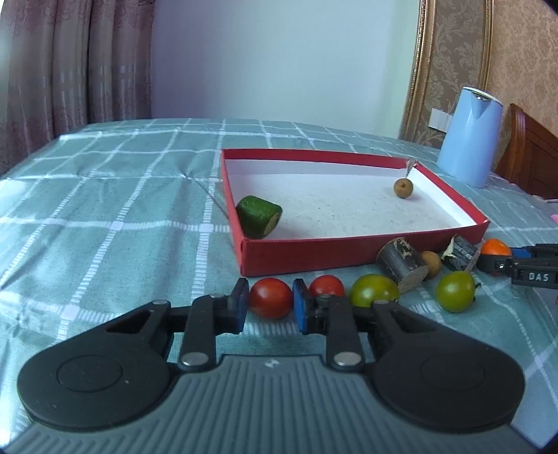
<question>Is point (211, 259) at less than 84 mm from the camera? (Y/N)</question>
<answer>N</answer>
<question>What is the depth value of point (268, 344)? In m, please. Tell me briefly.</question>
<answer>The z-distance from the camera to point (268, 344) is 0.141 m.</answer>
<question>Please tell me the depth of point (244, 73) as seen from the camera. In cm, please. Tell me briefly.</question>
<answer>Looking through the camera, point (244, 73) is about 104.3 cm away.</answer>
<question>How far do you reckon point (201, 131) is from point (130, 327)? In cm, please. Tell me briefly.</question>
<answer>From point (201, 131) to point (130, 327) it is 47.1 cm.</answer>
